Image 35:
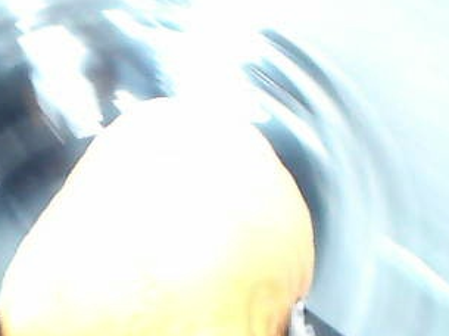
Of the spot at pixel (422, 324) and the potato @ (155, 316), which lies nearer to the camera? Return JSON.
{"value": "potato @ (155, 316)"}
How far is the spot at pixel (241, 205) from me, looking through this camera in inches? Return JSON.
{"value_in": 4.6}
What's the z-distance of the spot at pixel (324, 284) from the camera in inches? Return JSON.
{"value_in": 16.3}
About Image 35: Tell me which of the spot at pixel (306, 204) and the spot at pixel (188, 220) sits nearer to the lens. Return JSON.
{"value": "spot at pixel (188, 220)"}
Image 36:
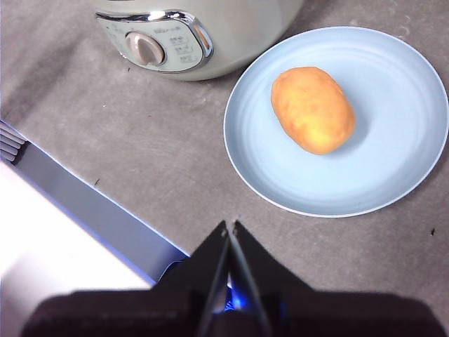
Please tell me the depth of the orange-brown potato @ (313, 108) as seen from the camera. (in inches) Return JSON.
{"value_in": 10.5}
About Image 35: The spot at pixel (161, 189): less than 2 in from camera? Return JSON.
{"value": false}
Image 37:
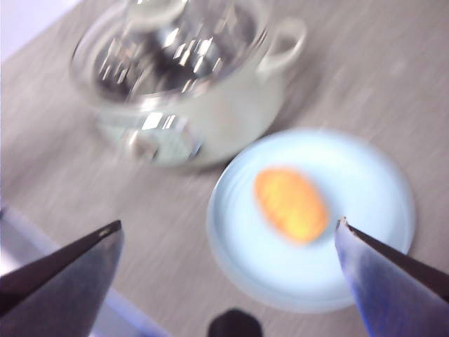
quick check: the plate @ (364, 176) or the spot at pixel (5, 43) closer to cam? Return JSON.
{"value": "plate @ (364, 176)"}
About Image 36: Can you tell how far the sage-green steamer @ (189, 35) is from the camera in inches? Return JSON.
{"value_in": 11.5}
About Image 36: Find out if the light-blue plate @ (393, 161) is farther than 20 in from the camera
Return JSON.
{"value": false}
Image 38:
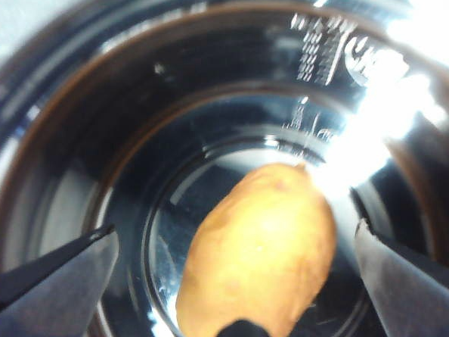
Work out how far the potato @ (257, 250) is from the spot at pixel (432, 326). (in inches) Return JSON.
{"value_in": 2.5}
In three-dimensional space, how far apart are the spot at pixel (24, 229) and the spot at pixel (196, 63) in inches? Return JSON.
{"value_in": 4.1}
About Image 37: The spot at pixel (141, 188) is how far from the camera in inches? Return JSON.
{"value_in": 16.6}
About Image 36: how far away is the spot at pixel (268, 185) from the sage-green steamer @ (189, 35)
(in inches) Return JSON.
{"value_in": 6.2}
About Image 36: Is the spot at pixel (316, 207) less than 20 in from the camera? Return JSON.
{"value": true}
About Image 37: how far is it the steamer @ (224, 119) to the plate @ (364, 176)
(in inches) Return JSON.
{"value_in": 6.5}
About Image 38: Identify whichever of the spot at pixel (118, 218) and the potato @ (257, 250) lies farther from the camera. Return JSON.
{"value": "spot at pixel (118, 218)"}
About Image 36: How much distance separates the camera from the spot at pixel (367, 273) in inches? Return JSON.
{"value_in": 10.3}
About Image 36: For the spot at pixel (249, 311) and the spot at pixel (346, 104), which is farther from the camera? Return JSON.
{"value": "spot at pixel (346, 104)"}
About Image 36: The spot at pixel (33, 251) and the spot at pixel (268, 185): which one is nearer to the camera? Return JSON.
{"value": "spot at pixel (268, 185)"}
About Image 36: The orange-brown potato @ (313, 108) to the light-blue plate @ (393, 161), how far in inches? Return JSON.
{"value_in": 3.5}
